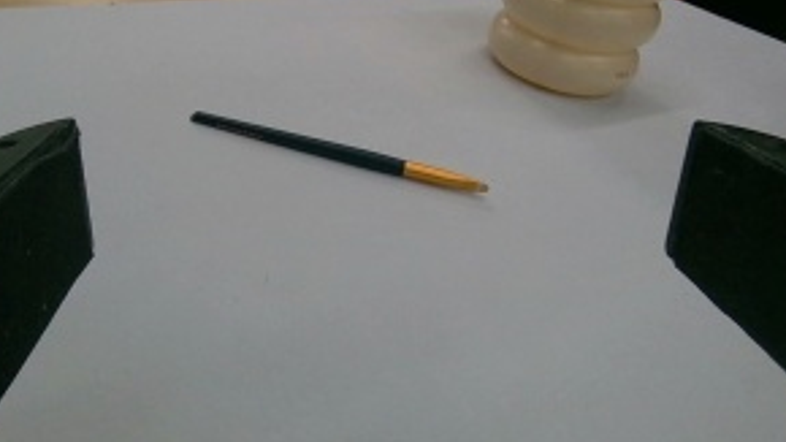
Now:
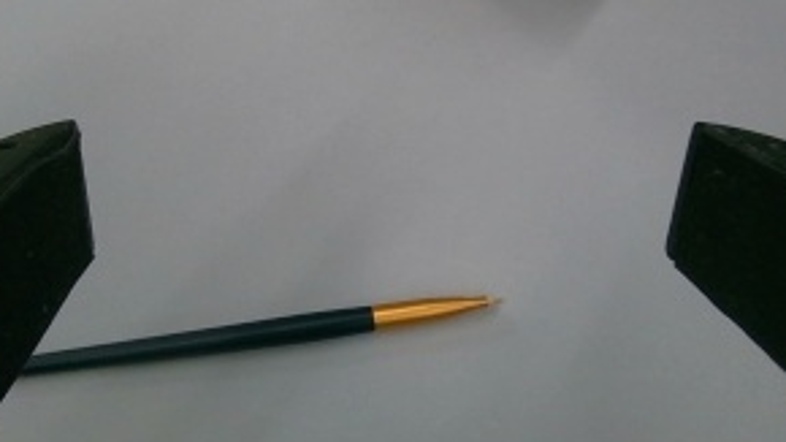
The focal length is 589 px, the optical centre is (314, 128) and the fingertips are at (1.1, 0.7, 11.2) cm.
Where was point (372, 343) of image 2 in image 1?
[398, 185]
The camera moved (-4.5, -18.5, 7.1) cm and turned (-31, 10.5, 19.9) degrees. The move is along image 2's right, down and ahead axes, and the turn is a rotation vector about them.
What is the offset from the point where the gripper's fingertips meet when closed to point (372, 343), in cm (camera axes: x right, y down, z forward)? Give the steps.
Match in image 1: (398, 185)
Lens distortion: small
With the camera's turn undone = (398, 185) rotated by (31, -10.5, -19.9) degrees = (248, -162)
Parallax in y = -162 - 343 = -505 px
Pixels from centre = -162 - 128 = -290 px
Depth = (focal length × move down - pixels from centre × move ahead) / parallax = (589 × (-18.5) - (-290) × 7.1) / (-505) = (-10896.5 - (-2059)) / (-505) = -8837.5 / (-505) = 17.5 cm
Right of the camera = (x - centre x) × depth / focal length = (372 - 314) × 17.5 / 589 = 1.7 cm
Down from the camera = (y - centre y) × depth / focal length = (343 - 128) × 17.5 / 589 = 6.4 cm
Offset = (right, down, depth) - fingertips = (1.7, 6.4, 17.5) - (1.1, 0.7, 11.2) = (0.6, 5.7, 6.3) cm
Would closing now pinch that exact spot? no
